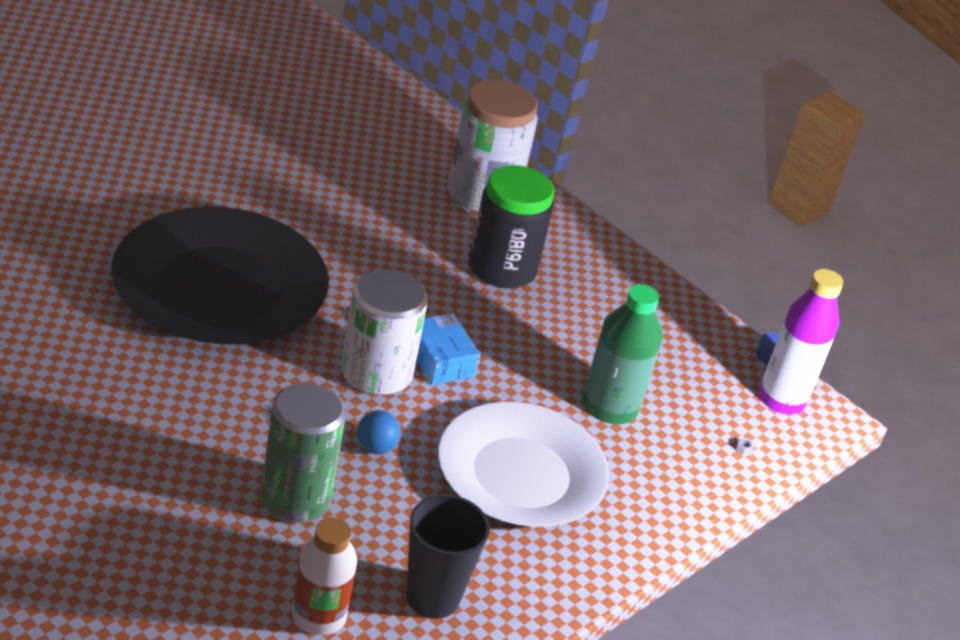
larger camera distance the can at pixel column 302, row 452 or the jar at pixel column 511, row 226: The jar.
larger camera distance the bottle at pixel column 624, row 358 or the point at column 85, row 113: The point at column 85, row 113.
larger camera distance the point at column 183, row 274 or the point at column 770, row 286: The point at column 770, row 286.
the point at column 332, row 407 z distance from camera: 1.54 metres.
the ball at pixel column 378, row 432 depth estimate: 1.65 metres.
